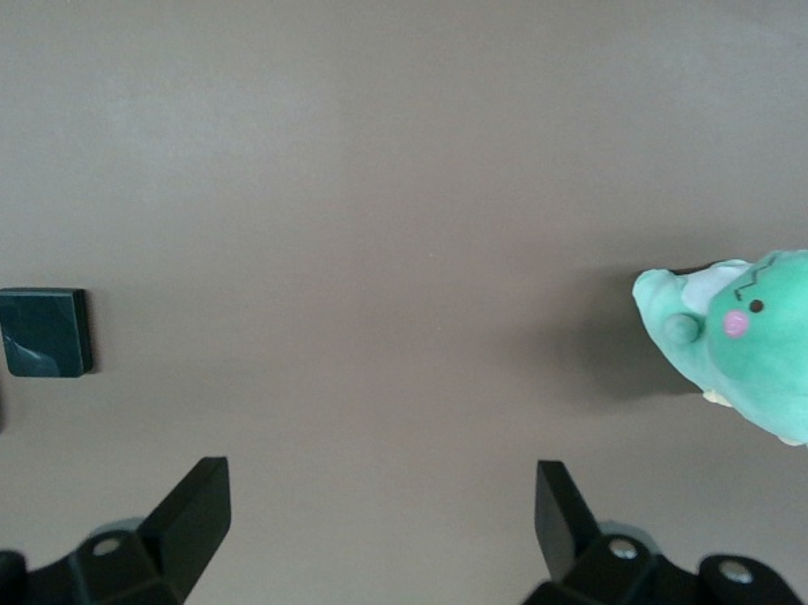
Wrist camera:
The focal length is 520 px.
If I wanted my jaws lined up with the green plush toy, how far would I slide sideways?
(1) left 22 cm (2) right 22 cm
(2)
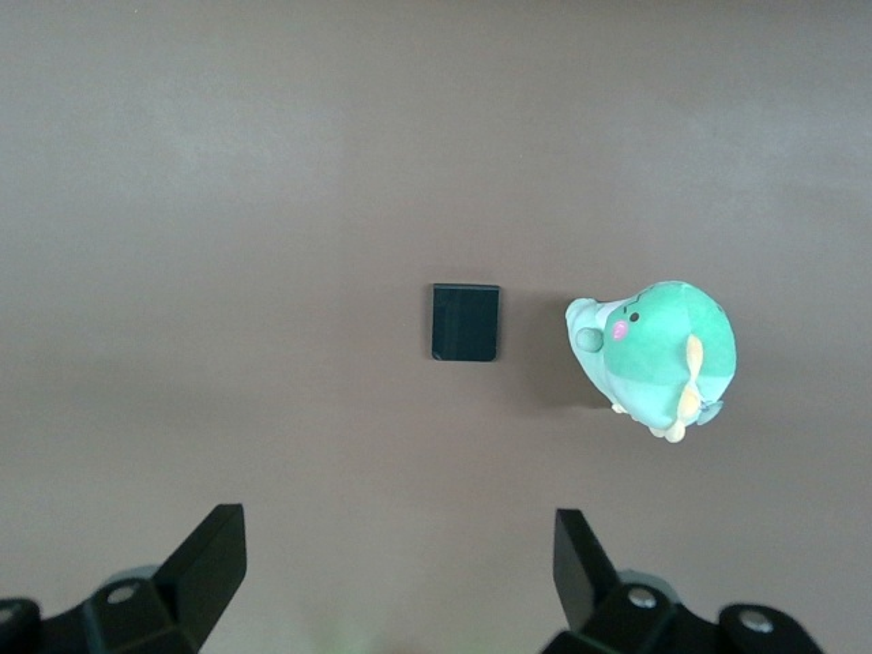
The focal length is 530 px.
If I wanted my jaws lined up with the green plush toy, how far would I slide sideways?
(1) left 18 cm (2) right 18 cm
(2)
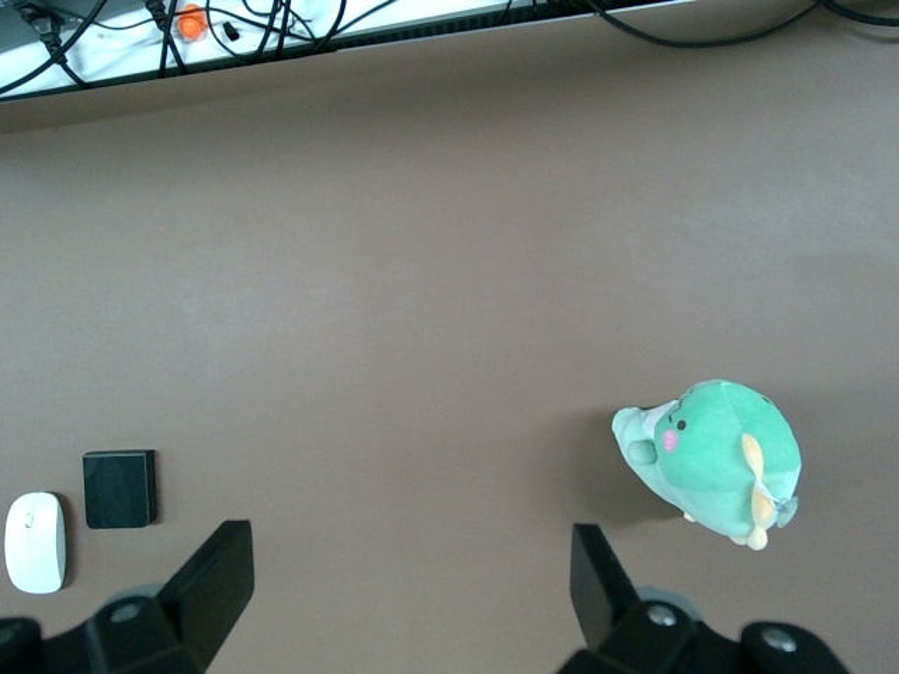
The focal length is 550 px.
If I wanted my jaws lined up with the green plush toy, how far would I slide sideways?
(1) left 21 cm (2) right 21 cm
(2)
